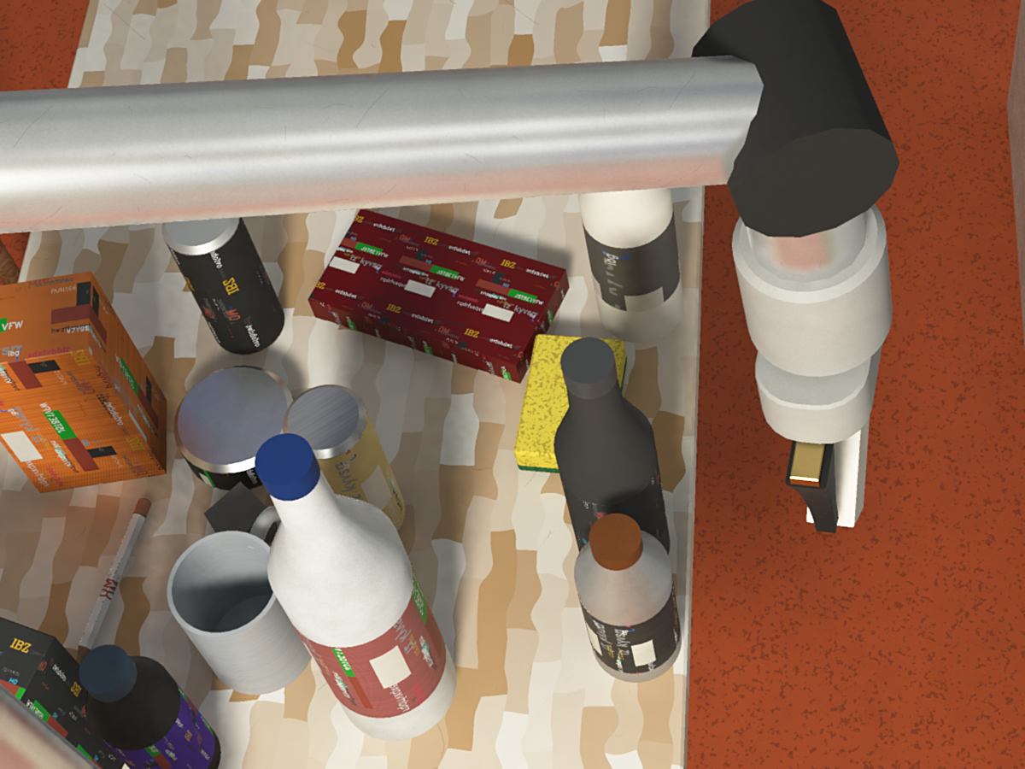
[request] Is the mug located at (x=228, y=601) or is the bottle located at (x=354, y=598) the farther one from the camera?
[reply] the mug
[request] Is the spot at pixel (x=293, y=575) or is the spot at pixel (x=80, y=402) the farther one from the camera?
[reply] the spot at pixel (x=80, y=402)
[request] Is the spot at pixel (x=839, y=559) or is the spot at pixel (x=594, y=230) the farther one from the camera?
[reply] the spot at pixel (x=839, y=559)
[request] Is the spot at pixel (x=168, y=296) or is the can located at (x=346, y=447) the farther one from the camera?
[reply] the spot at pixel (x=168, y=296)
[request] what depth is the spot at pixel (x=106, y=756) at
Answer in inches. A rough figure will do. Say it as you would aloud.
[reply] forty-six inches
